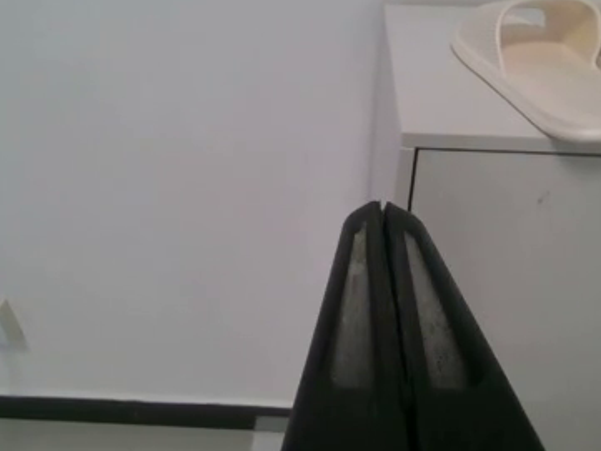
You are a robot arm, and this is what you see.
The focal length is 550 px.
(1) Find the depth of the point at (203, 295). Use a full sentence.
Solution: The range from the camera to the point at (203, 295) is 55.3 centimetres.
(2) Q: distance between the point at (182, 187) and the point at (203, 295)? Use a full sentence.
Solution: From the point at (182, 187) to the point at (203, 295) it is 12.6 centimetres.
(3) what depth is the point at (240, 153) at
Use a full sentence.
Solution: The distance from the camera to the point at (240, 153) comes out to 45.9 centimetres.
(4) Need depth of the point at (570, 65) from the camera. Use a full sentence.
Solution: As far as I can tell, the point at (570, 65) is 25.7 centimetres from the camera.
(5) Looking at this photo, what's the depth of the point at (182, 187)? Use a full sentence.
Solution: The scene depth at the point at (182, 187) is 48.2 centimetres.
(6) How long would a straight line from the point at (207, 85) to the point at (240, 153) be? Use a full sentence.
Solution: distance from the point at (207, 85) to the point at (240, 153) is roughly 6.2 centimetres
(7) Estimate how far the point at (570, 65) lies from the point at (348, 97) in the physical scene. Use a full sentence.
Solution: The 3D distance between the point at (348, 97) and the point at (570, 65) comes to 19.2 centimetres.
